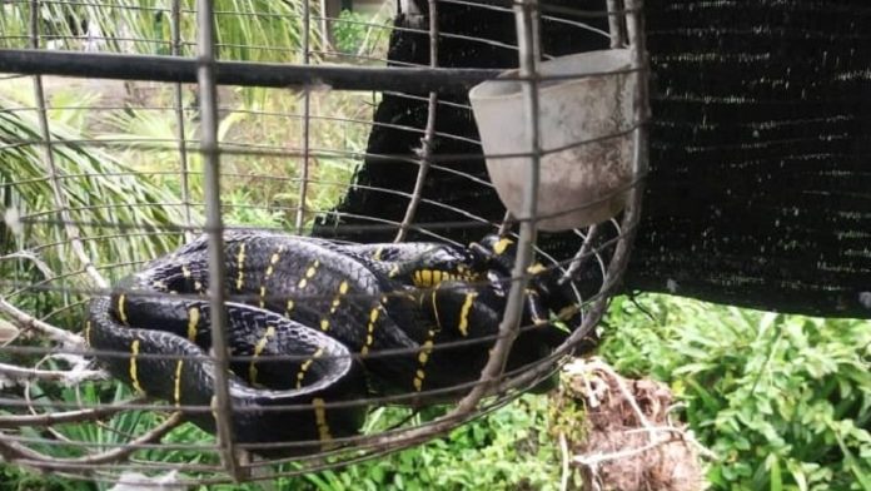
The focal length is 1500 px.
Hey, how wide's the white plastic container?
Maybe 105 mm.
